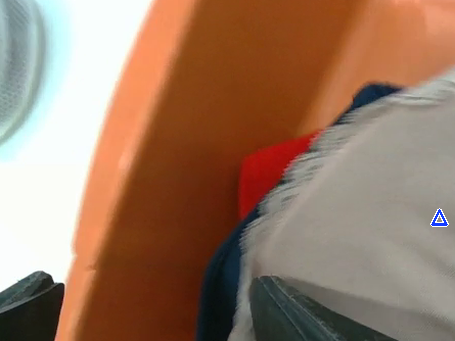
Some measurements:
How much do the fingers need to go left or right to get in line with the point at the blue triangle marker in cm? 8.4 cm right
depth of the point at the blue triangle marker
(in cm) 12.9 cm
